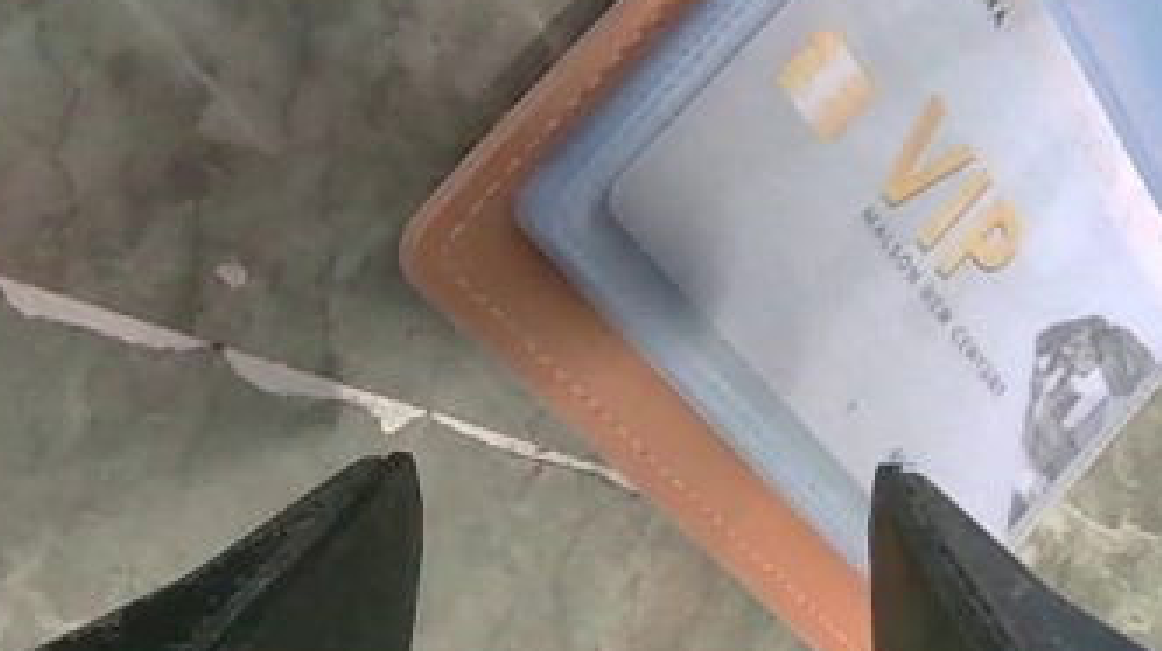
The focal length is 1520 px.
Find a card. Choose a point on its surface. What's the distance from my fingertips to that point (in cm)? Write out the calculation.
Where the fingertips would meet: at (641, 499), depth ≈ 14.9 cm
Card: at (887, 204), depth ≈ 17.6 cm
Ahead = object depth - fingertip depth = 17.6 - 14.9 = 2.7 cm
Right of the fingertips ≈ 2.7 cm
Down from the fingertips ≈ -3.1 cm
Total distance = √(ahead² + right² + down²) = √(2.7² + 2.7² + (-3.1)²) = 4.9 cm
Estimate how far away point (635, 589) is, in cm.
19.4
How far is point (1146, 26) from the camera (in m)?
0.18
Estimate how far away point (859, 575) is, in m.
0.20
